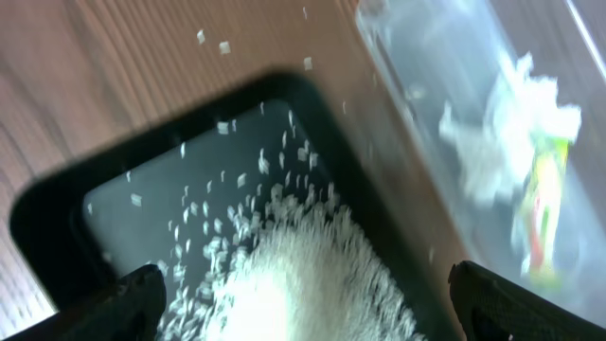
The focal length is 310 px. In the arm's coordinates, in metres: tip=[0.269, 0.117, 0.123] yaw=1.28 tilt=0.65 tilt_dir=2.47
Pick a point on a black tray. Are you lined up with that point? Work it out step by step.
Black tray: pixel (63, 237)
Spot straight below the gripper: (253, 241)
Offset right in the picture ≈ -0.119 m
Offset up in the picture ≈ 0.004 m
Picture right, in the arm's axes = (cos(yaw), sin(yaw)) = (cos(1.28), sin(1.28)) = (0.287, 0.958)
Picture up, in the arm's axes = (-sin(yaw), cos(yaw)) = (-0.958, 0.287)
Move = offset right × picture right + offset up × picture up = -0.119 × (0.287, 0.958) + 0.004 × (-0.958, 0.287) = (-0.038, -0.113) m
Goal = tip + move = (0.269, 0.117) + (-0.038, -0.113) = (0.231, 0.004) m
Distance to move = √((-0.038)² + (-0.113)²) = 0.119 m
Lined up (within 0.02 m)? 0.119 ≥ 0.02, so no
